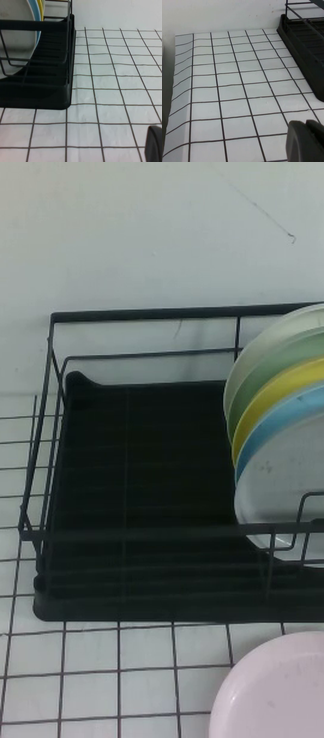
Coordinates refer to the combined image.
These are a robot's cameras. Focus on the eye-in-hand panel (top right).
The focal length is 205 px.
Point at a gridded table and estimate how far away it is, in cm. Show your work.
Location: (227, 101)
Edges: (172, 95), (313, 95)
Span in the image = 313 − 172 = 141 px
Actual span ≈ 25.9 cm
Depth = focal length × actual span ÷ span in the image = 205 × 25.9 ÷ 141 = 37.7 cm
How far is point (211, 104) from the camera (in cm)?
36.2
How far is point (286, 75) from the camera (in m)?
0.426
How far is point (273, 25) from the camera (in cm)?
58.9
